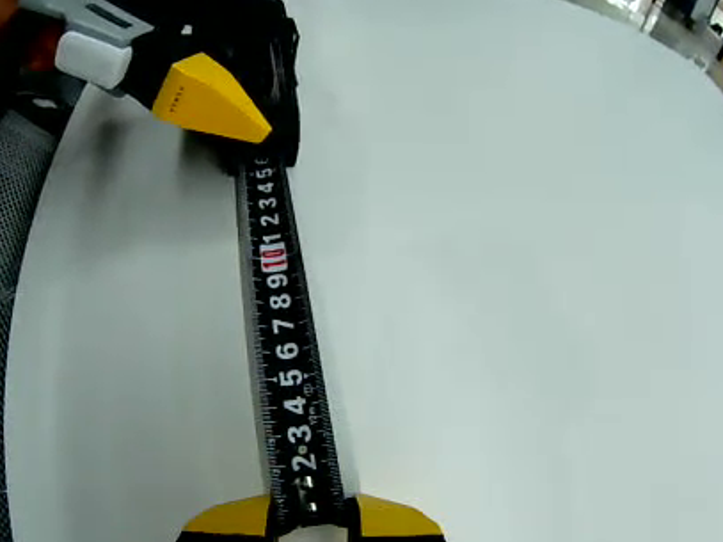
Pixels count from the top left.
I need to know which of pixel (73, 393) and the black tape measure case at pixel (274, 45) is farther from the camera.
the black tape measure case at pixel (274, 45)

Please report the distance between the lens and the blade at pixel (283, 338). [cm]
about 12.2 centimeters

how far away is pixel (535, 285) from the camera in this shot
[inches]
about 6.6 inches

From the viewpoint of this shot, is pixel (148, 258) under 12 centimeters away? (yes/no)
no

